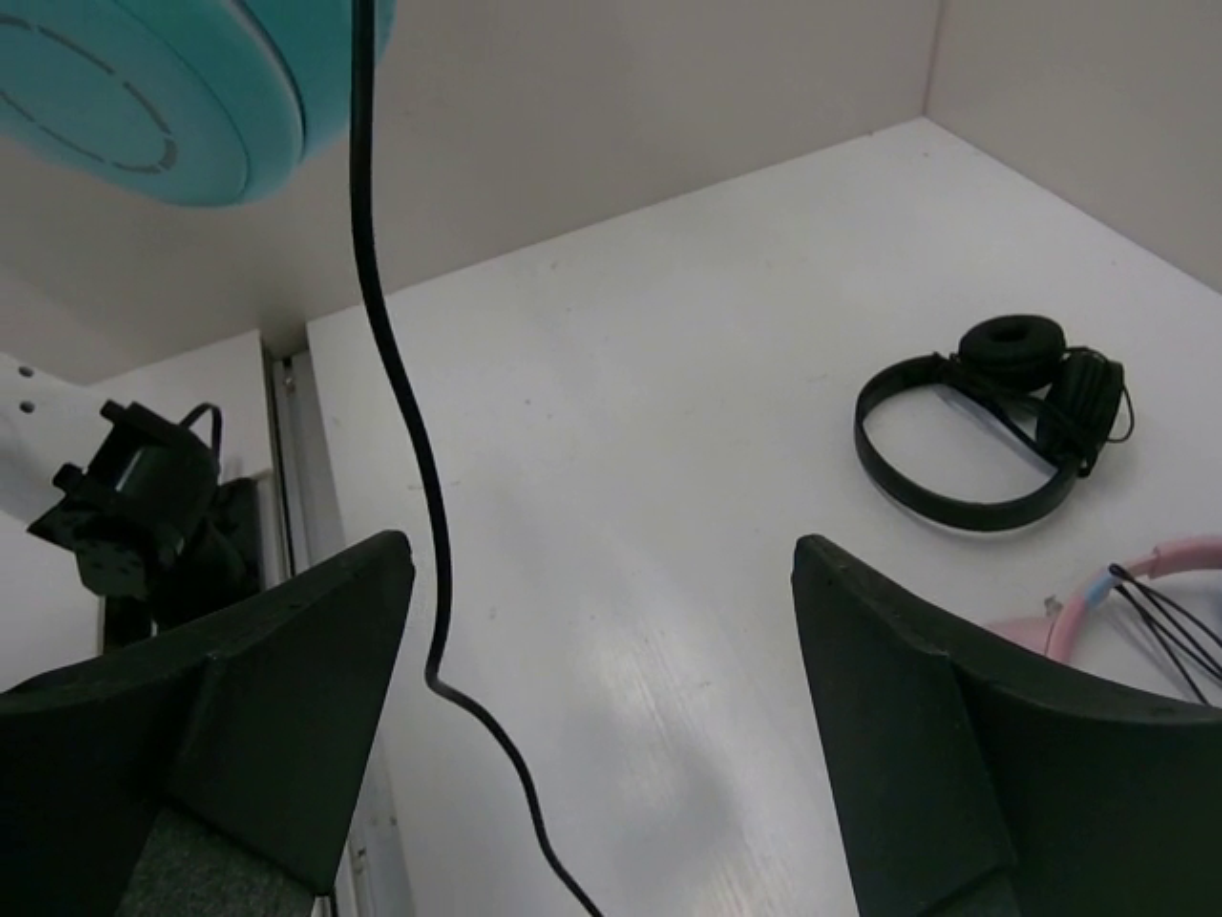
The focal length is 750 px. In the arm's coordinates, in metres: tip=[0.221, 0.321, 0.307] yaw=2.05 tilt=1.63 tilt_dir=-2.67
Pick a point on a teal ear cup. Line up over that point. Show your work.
Teal ear cup: at (172, 88)
Spot straight below the gripper: (690, 902)
Error right in the image ≈ -0.065 m
Error up in the image ≈ 0.048 m
Image right, in the arm's axes = (cos(yaw), sin(yaw)) = (cos(2.05), sin(2.05)) = (-0.461, 0.887)
Image up, in the arm's axes = (-sin(yaw), cos(yaw)) = (-0.887, -0.461)
Move = error right × image right + error up × image up = -0.065 × (-0.461, 0.887) + 0.048 × (-0.887, -0.461) = (-0.013, -0.080) m
Goal = tip + move = (0.221, 0.321) + (-0.013, -0.080) = (0.208, 0.241) m
Length of the move = √((-0.013)² + (-0.080)²) = 0.081 m
Lined up already (within 0.02 m)? 0.081 ≥ 0.02, so no
